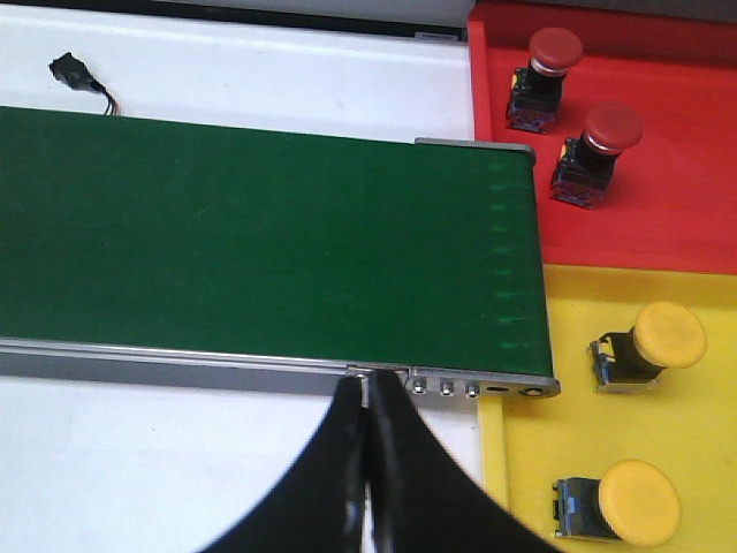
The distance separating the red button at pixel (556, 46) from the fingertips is 36.5 cm.
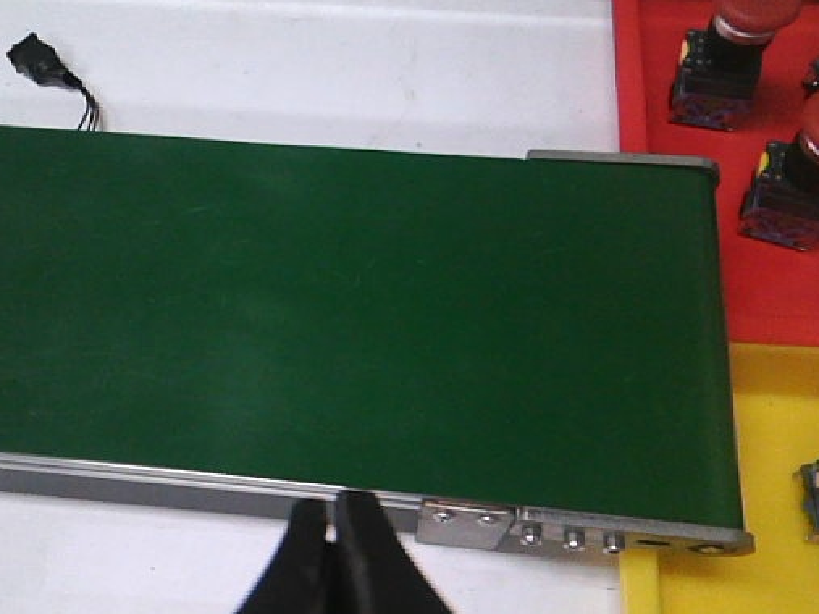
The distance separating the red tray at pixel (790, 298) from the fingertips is 34.3 cm.
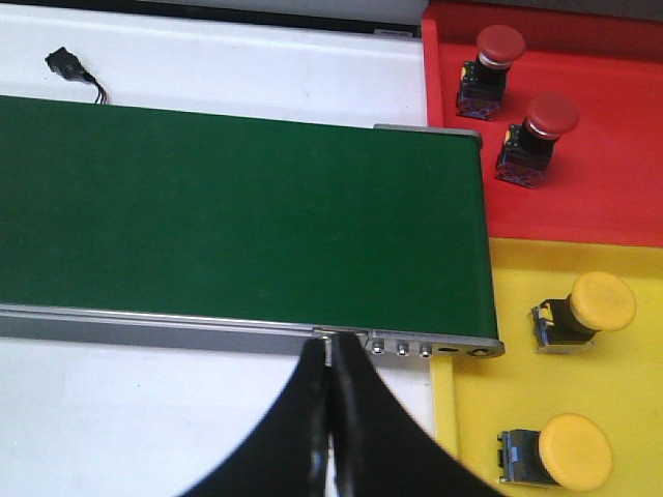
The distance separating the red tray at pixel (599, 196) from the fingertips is 39.3 cm.
